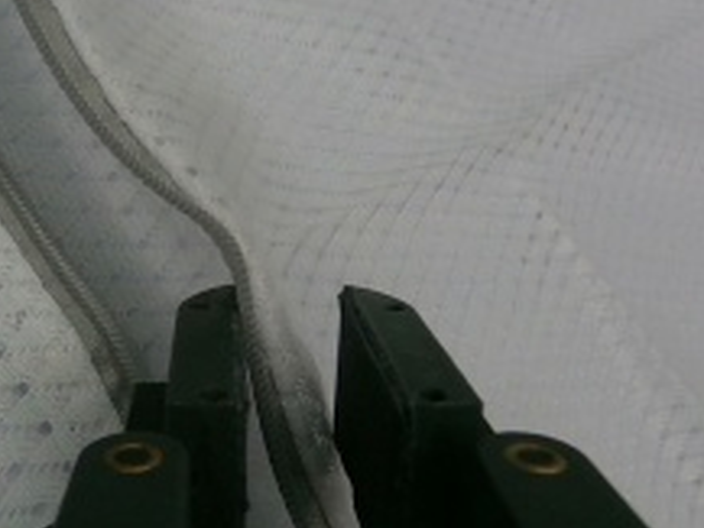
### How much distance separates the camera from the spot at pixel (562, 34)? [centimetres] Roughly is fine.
23cm.

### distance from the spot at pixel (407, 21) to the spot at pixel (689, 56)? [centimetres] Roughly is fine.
13cm.

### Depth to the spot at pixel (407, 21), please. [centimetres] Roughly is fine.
19cm.

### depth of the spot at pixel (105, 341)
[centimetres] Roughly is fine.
9cm.

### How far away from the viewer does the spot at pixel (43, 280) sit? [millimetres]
92mm.

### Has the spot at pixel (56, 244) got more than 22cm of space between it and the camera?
No.

